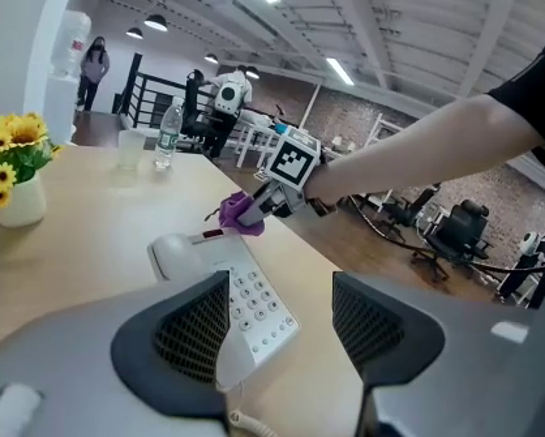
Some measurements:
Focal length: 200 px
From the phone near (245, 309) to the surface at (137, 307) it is 24 centimeters.
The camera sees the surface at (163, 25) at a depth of 233 centimeters.
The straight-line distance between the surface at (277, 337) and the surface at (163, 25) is 472 centimeters.
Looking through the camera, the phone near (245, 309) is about 27 centimeters away.
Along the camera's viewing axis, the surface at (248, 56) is 457 centimeters out.
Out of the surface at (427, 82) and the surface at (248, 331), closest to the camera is the surface at (248, 331).
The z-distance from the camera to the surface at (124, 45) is 293 centimeters.
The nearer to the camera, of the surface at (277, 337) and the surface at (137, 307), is the surface at (137, 307).
